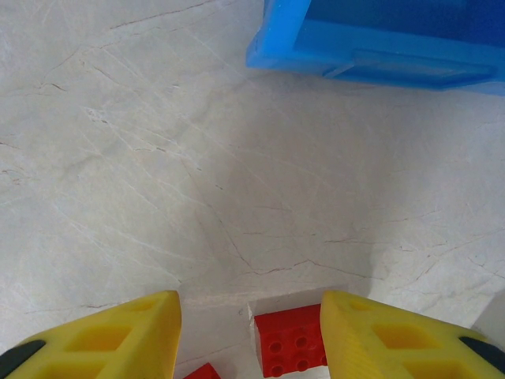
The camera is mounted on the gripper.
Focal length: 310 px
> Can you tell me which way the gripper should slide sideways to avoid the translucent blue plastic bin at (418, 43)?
left
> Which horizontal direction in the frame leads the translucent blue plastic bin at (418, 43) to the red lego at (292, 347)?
left
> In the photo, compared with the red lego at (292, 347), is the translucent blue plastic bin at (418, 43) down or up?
up
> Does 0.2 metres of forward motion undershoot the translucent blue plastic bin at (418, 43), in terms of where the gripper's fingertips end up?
No
